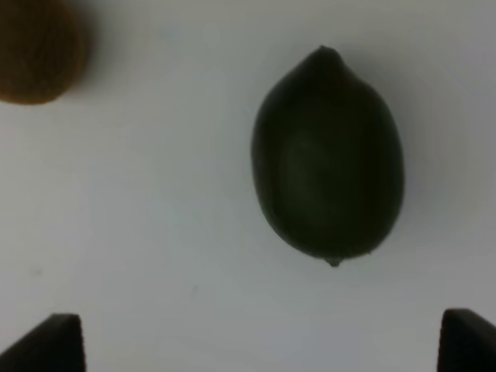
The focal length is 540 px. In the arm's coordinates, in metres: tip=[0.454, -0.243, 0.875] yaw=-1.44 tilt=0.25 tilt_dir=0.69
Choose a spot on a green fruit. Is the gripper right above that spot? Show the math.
Green fruit: pixel (327, 156)
Spot straight below the gripper: (278, 233)
Error right in the picture ~ 0.017 m
Error up in the picture ~ 0.032 m
Picture right, in the arm's axes = (cos(yaw), sin(yaw)) = (cos(-1.44), sin(-1.44)) = (0.130, -0.991)
Picture up, in the arm's axes = (-sin(yaw), cos(yaw)) = (0.991, 0.130)
Move = error right * picture right + error up * picture up = 0.017 * (0.130, -0.991) + 0.032 * (0.991, 0.130) = (0.034, -0.013) m
Target = tip + move = (0.454, -0.243) + (0.034, -0.013) = (0.488, -0.256) m
Distance to move = sqrt(0.034**2 + (-0.013)**2) = 0.036 m
Lined up (within 0.02 m)? 0.036 >= 0.02, so no
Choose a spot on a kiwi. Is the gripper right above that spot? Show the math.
Kiwi: pixel (17, 43)
Spot straight below the gripper: (278, 233)
Error right in the picture ~ -0.105 m
Error up in the picture ~ 0.072 m
Picture right, in the arm's axes = (cos(yaw), sin(yaw)) = (cos(-1.44), sin(-1.44)) = (0.130, -0.991)
Picture up, in the arm's axes = (-sin(yaw), cos(yaw)) = (0.991, 0.130)
Move = error right * picture right + error up * picture up = -0.105 * (0.130, -0.991) + 0.072 * (0.991, 0.130) = (0.058, 0.113) m
Target = tip + move = (0.454, -0.243) + (0.058, 0.113) = (0.512, -0.130) m
Distance to move = sqrt(0.058**2 + 0.113**2) = 0.127 m
Lined up (within 0.02 m)? 0.127 >= 0.02, so no
